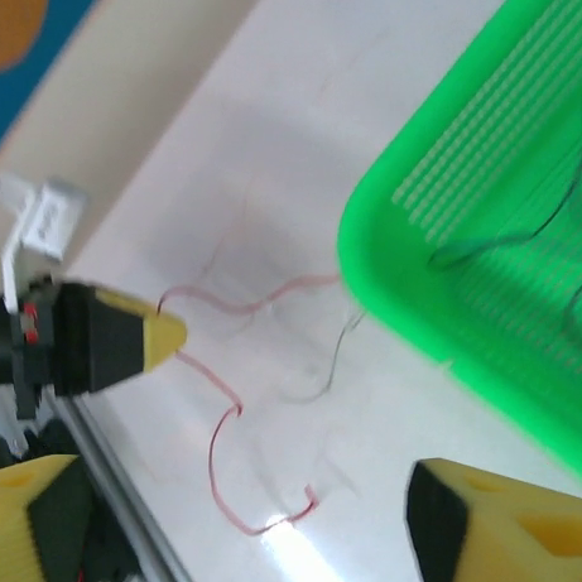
[INFO] fingertip approach distance the green plastic basket at (x=484, y=160): 0.264 metres.
[INFO] in-plane offset from the gripper axis to the green plastic basket at (x=484, y=160): 0.156 metres to the right; 0.010 metres up.
